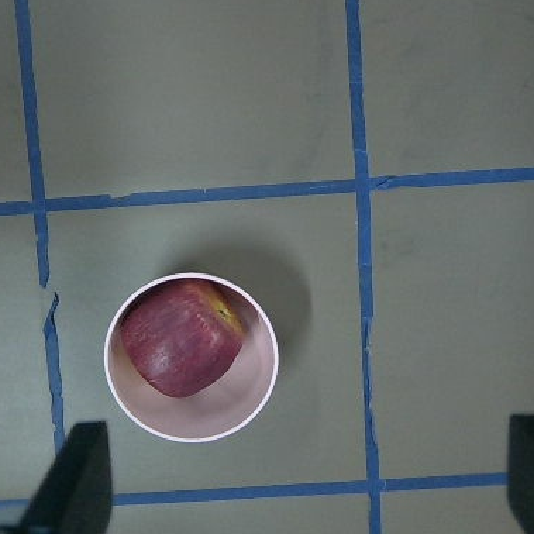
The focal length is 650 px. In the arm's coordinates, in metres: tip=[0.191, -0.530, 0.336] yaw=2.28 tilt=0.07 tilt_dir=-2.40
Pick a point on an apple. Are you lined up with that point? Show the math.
Apple: pixel (183, 333)
Going straight down, the gripper lands at: (277, 259)
Offset right in the picture: about -0.067 m
Offset up in the picture: about -0.046 m
Picture right, in the arm's axes = (cos(yaw), sin(yaw)) = (cos(2.28), sin(2.28)) = (-0.651, 0.759)
Picture up, in the arm's axes = (-sin(yaw), cos(yaw)) = (-0.759, -0.651)
Move = offset right * picture right + offset up * picture up = -0.067 * (-0.651, 0.759) + (-0.046) * (-0.759, -0.651) = (0.079, -0.021) m
Goal = tip + move = (0.191, -0.530) + (0.079, -0.021) = (0.270, -0.551) m
Distance to move = sqrt(0.079^2 + (-0.021)^2) = 0.082 m
Lined up (within 0.02 m)? 0.082 >= 0.02, so no
